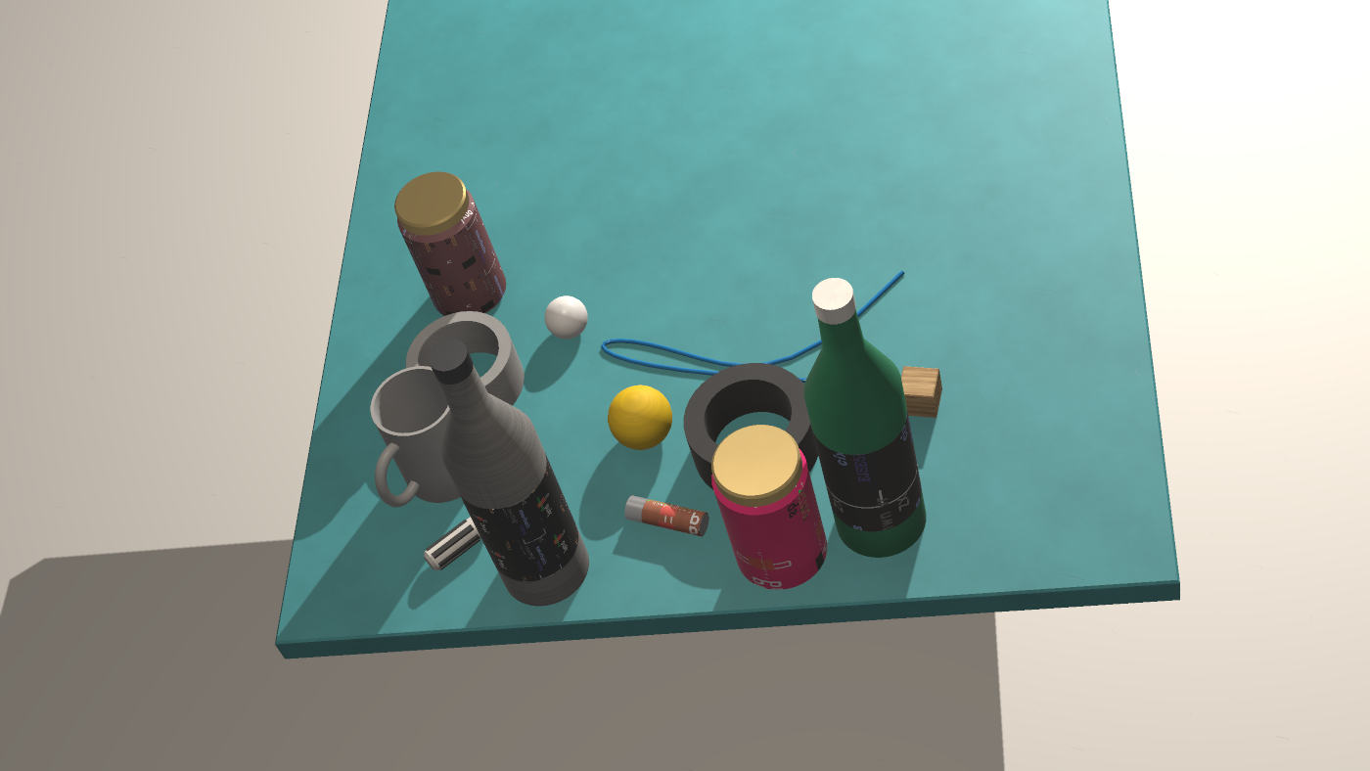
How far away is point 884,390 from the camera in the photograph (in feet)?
5.174

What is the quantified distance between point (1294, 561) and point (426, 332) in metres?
1.171

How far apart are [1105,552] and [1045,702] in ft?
2.669

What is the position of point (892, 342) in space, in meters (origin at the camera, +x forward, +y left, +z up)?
(1.859, -0.185, 0.038)

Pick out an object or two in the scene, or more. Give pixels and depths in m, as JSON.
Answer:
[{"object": "jar", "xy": [449, 244], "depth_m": 1.882}, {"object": "screwdriver", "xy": [452, 545], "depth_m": 1.794}]

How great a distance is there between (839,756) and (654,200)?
79.6 centimetres

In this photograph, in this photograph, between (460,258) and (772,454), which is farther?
(460,258)

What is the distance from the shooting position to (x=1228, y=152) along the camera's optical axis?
2912 mm

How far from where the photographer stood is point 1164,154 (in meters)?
2.933

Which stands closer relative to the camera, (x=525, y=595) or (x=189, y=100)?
(x=525, y=595)

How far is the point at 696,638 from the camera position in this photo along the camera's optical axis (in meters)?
2.607

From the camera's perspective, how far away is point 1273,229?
281.6cm

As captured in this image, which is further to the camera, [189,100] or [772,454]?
[189,100]

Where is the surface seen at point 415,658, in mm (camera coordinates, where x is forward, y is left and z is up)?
(2669, 345, -350)

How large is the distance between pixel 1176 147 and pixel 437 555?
1537mm

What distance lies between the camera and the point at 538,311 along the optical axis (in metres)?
1.961

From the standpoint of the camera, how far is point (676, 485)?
1.811 metres

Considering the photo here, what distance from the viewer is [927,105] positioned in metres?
2.024
